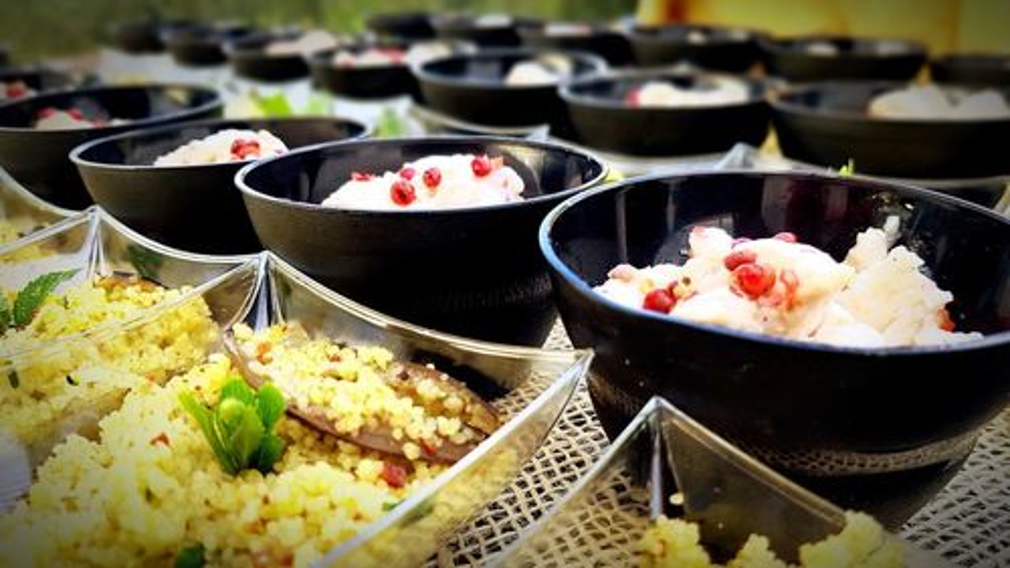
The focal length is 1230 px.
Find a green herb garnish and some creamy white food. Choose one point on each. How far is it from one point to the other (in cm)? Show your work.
Green herb garnish: pixel (241, 425), depth: about 21.7 cm
Creamy white food: pixel (798, 292), depth: about 22.4 cm
Offset across the image: about 10.2 cm
Depth offset = 22.4 - 21.7 = 0.7 cm
Total distance = sqrt(offset across the image^2 + depth offset^2) = sqrt(10.2^2 + 0.7^2) = 10.2 cm
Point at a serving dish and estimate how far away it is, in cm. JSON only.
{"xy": [701, 494], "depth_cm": 20.2}
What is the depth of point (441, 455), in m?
0.22
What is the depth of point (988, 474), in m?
0.24
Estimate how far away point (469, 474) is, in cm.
20.7
